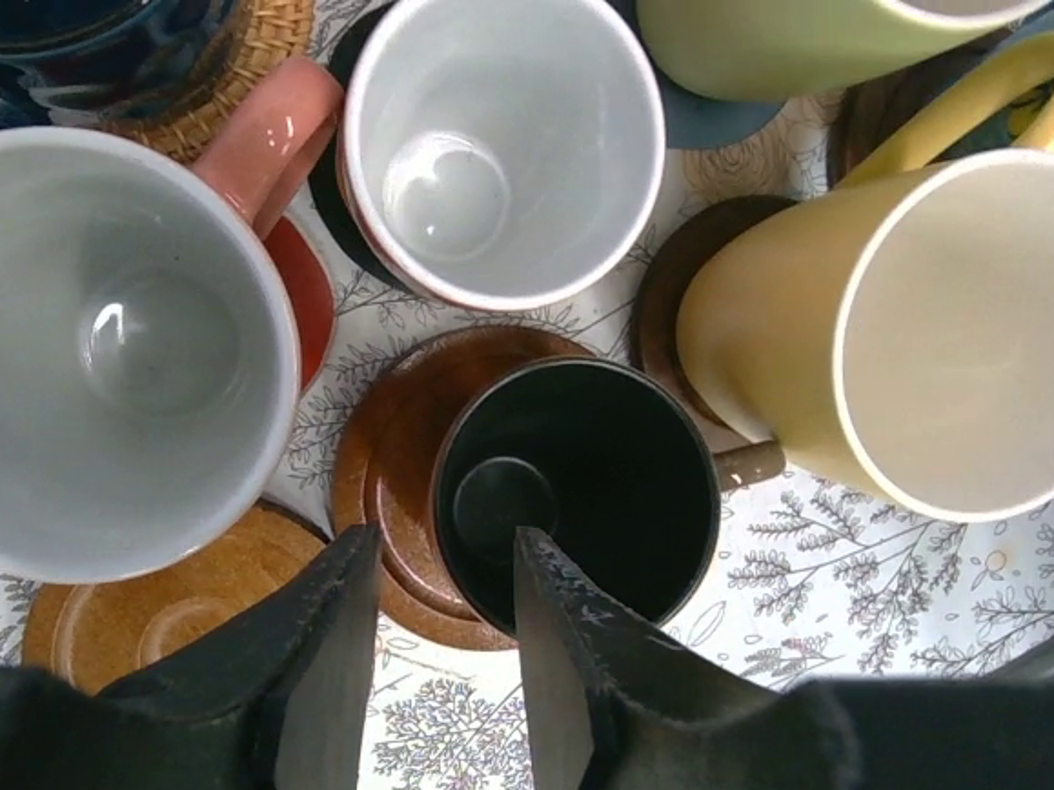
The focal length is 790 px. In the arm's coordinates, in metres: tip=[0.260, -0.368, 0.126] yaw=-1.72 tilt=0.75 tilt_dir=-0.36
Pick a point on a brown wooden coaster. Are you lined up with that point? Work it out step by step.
Brown wooden coaster: pixel (101, 628)
Going straight down, the gripper lands at: (424, 516)
Error right in the picture: about -0.089 m
Error up in the picture: about -0.052 m
Picture right, in the arm's axes = (cos(yaw), sin(yaw)) = (cos(-1.72), sin(-1.72)) = (-0.149, -0.989)
Picture up, in the arm's axes = (-sin(yaw), cos(yaw)) = (0.989, -0.149)
Move = error right * picture right + error up * picture up = -0.089 * (-0.149, -0.989) + (-0.052) * (0.989, -0.149) = (-0.038, 0.096) m
New position = tip + move = (0.260, -0.368) + (-0.038, 0.096) = (0.222, -0.272) m
Length of the move = sqrt((-0.038)^2 + 0.096^2) = 0.103 m
Lined up (within 0.02 m)? 0.103 >= 0.02, so no
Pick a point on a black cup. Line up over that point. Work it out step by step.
Black cup: pixel (577, 459)
Going straight down, the gripper lands at: (424, 516)
Error right in the picture: about 0.056 m
Error up in the picture: about 0.002 m
Picture right, in the arm's axes = (cos(yaw), sin(yaw)) = (cos(-1.72), sin(-1.72)) = (-0.149, -0.989)
Picture up, in the arm's axes = (-sin(yaw), cos(yaw)) = (0.989, -0.149)
Move = error right * picture right + error up * picture up = 0.056 * (-0.149, -0.989) + 0.002 * (0.989, -0.149) = (-0.006, -0.056) m
New position = tip + move = (0.260, -0.368) + (-0.006, -0.056) = (0.254, -0.424) m
Length of the move = sqrt((-0.006)^2 + (-0.056)^2) = 0.056 m
Lined up already (within 0.02 m)? 0.056 >= 0.02, so no
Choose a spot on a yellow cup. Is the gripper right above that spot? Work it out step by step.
Yellow cup: pixel (920, 323)
Going straight down, the gripper lands at: (424, 516)
Error right in the picture: about 0.151 m
Error up in the picture: about 0.044 m
Picture right, in the arm's axes = (cos(yaw), sin(yaw)) = (cos(-1.72), sin(-1.72)) = (-0.149, -0.989)
Picture up, in the arm's axes = (-sin(yaw), cos(yaw)) = (0.989, -0.149)
Move = error right * picture right + error up * picture up = 0.151 * (-0.149, -0.989) + 0.044 * (0.989, -0.149) = (0.021, -0.156) m
New position = tip + move = (0.260, -0.368) + (0.021, -0.156) = (0.281, -0.524) m
Length of the move = sqrt(0.021^2 + (-0.156)^2) = 0.157 m
Lined up (within 0.02 m)? 0.157 >= 0.02, so no
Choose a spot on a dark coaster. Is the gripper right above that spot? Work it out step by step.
Dark coaster: pixel (883, 101)
Going straight down, the gripper lands at: (424, 516)
Error right in the picture: about 0.168 m
Error up in the picture: about 0.119 m
Picture right, in the arm's axes = (cos(yaw), sin(yaw)) = (cos(-1.72), sin(-1.72)) = (-0.149, -0.989)
Picture up, in the arm's axes = (-sin(yaw), cos(yaw)) = (0.989, -0.149)
Move = error right * picture right + error up * picture up = 0.168 * (-0.149, -0.989) + 0.119 * (0.989, -0.149) = (0.093, -0.184) m
New position = tip + move = (0.260, -0.368) + (0.093, -0.184) = (0.353, -0.552) m
Length of the move = sqrt(0.093^2 + (-0.184)^2) = 0.206 m
Lined up (within 0.02 m)? 0.206 >= 0.02, so no
